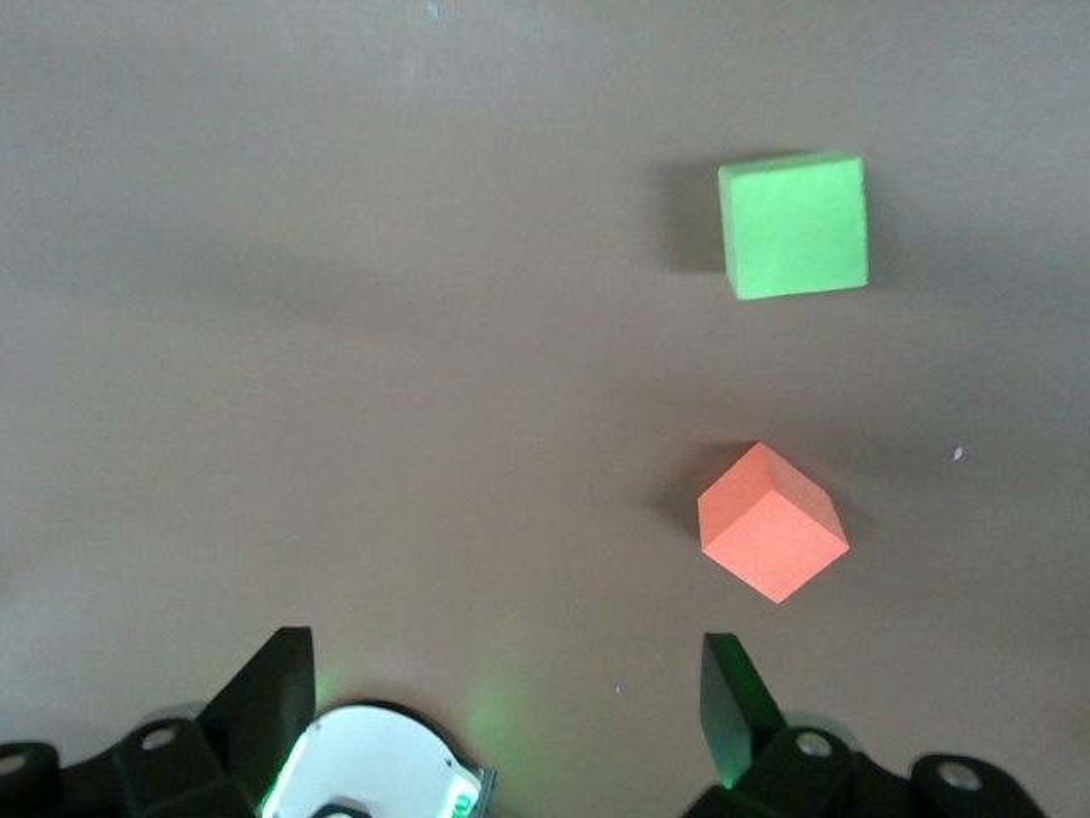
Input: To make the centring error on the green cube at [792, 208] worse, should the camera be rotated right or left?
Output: Left
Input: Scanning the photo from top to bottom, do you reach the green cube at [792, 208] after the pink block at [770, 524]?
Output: No
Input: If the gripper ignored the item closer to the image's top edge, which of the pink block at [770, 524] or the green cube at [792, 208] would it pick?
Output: The pink block
